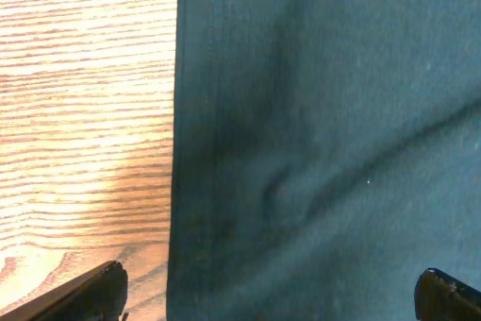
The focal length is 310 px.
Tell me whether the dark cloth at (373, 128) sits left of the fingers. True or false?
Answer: false
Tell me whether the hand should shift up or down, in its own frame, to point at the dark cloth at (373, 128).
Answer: up
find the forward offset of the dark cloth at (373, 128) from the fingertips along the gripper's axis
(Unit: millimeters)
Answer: 74 millimeters
